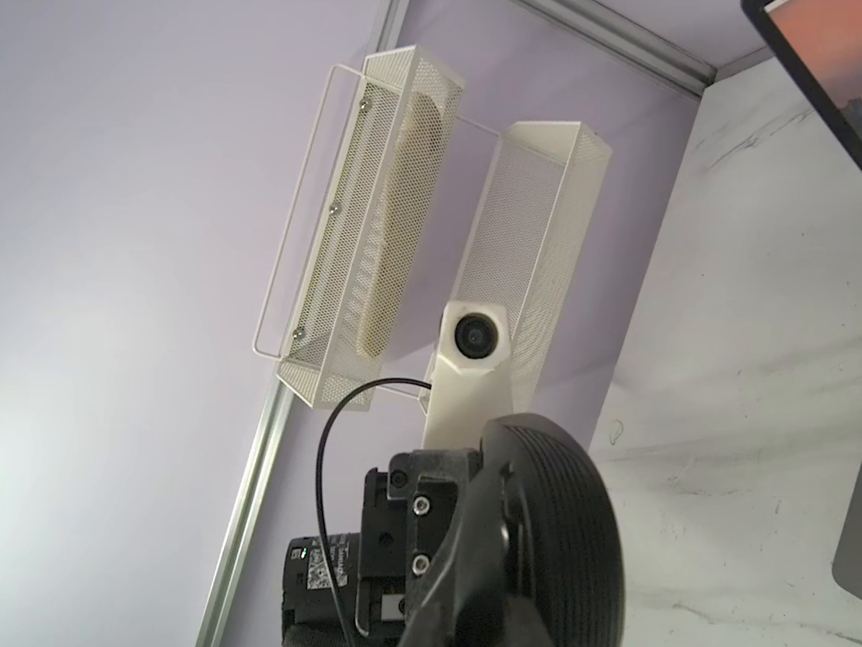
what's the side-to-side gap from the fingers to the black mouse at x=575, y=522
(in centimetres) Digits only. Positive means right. +2.1
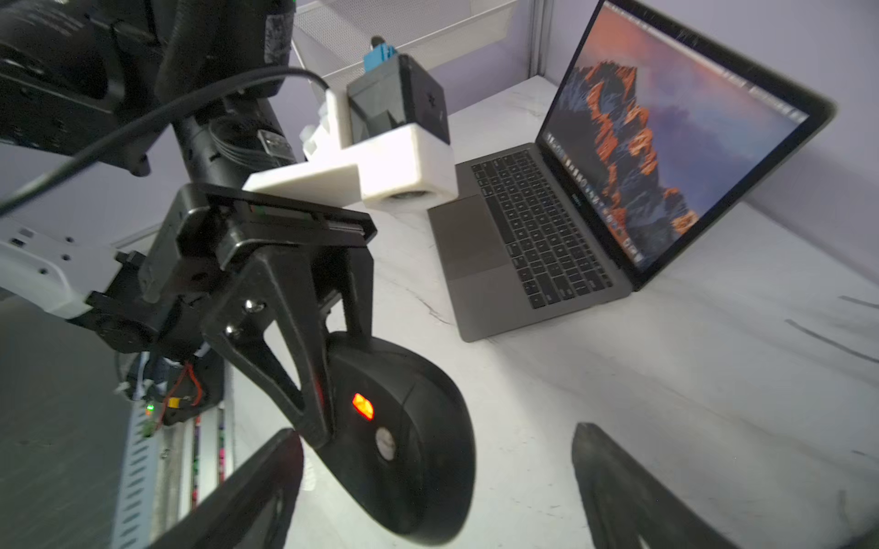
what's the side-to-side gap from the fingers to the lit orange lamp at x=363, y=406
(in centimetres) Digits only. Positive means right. -2.7
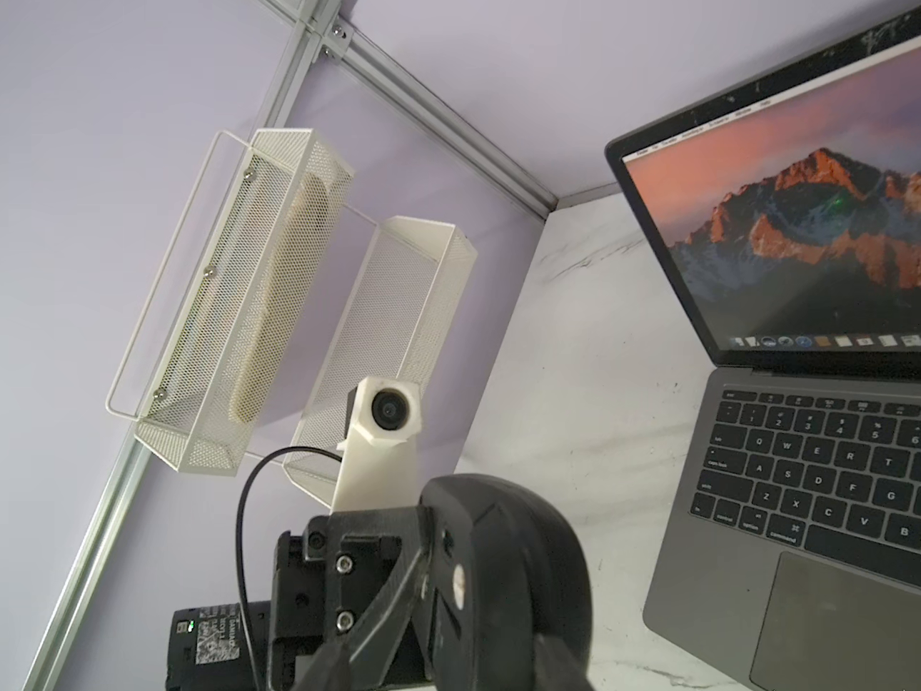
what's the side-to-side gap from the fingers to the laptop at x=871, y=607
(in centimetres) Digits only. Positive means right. +25.9
